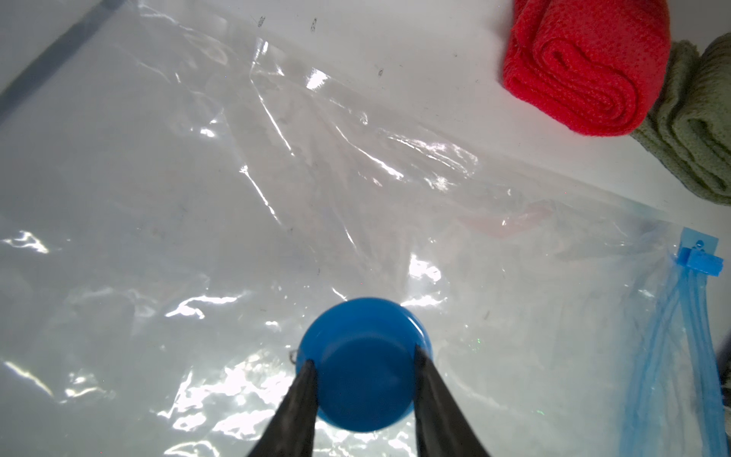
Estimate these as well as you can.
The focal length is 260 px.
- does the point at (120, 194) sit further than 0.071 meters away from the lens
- Yes.
